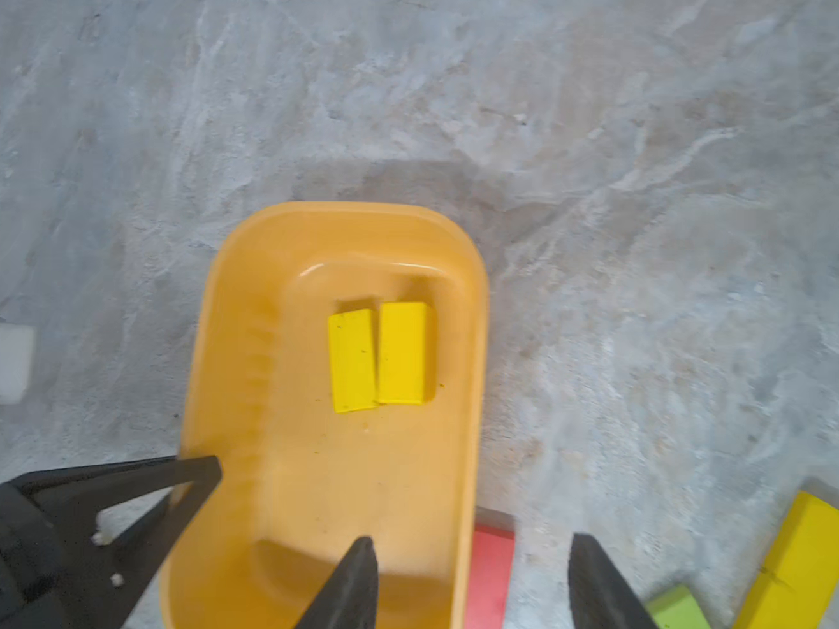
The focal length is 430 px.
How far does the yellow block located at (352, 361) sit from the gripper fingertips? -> 0.207 metres
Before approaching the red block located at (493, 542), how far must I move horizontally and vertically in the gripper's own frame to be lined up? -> 0.009 metres to the right and 0.153 metres down
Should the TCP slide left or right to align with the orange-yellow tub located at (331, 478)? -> left
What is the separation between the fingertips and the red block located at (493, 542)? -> 0.190 metres
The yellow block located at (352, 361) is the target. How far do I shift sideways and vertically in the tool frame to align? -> 0.084 metres to the left and 0.072 metres down
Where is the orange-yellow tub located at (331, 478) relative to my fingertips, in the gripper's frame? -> 0.099 metres to the left, 0.140 metres down and 0.146 metres forward
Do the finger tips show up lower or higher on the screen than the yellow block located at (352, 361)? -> lower
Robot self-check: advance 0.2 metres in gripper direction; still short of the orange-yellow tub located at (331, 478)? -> no
